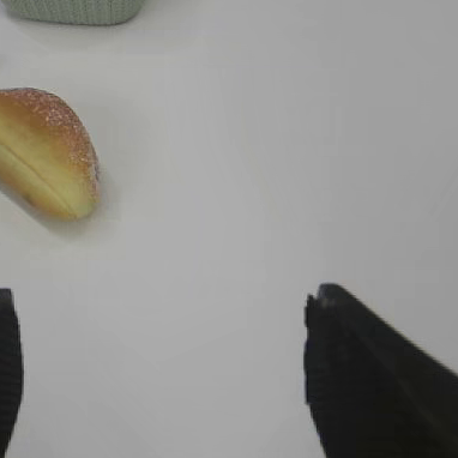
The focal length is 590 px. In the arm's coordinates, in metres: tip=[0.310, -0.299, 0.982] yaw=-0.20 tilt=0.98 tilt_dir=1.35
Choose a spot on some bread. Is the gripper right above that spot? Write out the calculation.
Bread: pixel (29, 150)
Going straight down, the gripper lands at: (140, 454)
Error right in the image ≈ -0.069 m
Error up in the image ≈ 0.166 m
Image right, in the arm's axes = (cos(yaw), sin(yaw)) = (cos(-0.20), sin(-0.20)) = (0.980, -0.199)
Image up, in the arm's axes = (-sin(yaw), cos(yaw)) = (0.199, 0.980)
Move = error right × image right + error up × image up = -0.069 × (0.980, -0.199) + 0.166 × (0.199, 0.980) = (-0.035, 0.176) m
Goal = tip + move = (0.310, -0.299) + (-0.035, 0.176) = (0.275, -0.123) m
Length of the move = √((-0.035)² + 0.176²) = 0.179 m
Lined up (within 0.02 m)? 0.179 ≥ 0.02, so no
